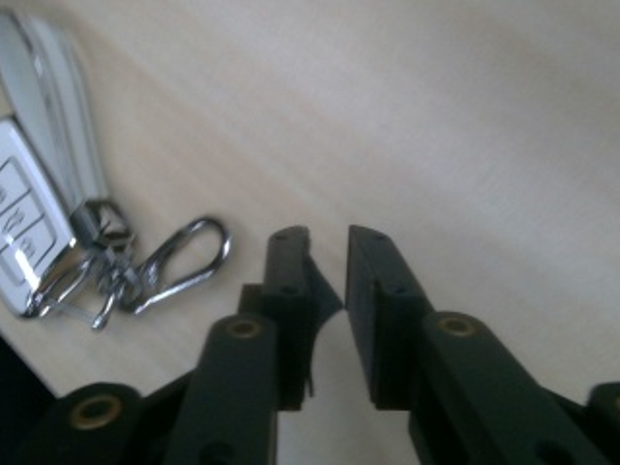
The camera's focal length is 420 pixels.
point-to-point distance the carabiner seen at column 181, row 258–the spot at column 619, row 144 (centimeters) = 14.1
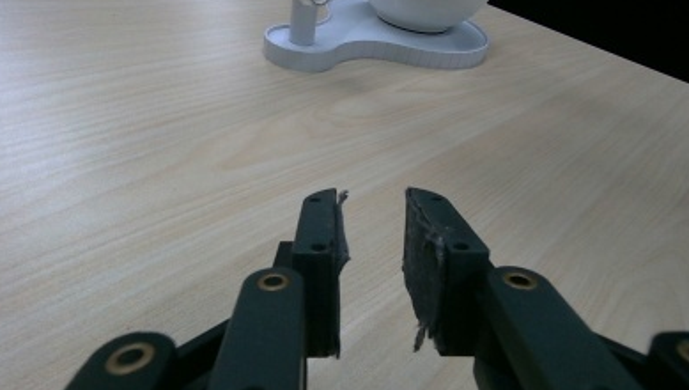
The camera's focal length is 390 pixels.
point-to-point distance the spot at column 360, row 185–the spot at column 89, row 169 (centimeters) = 12.9
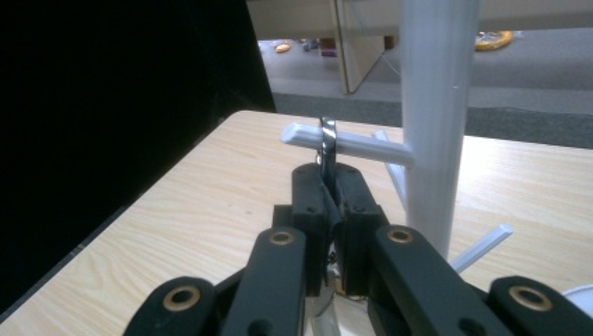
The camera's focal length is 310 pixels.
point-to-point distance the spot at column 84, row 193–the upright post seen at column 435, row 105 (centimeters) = 99.1
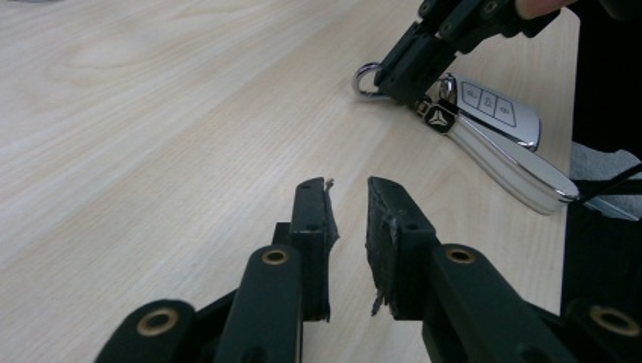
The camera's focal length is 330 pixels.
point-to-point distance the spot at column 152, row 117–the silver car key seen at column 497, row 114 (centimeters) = 19.1
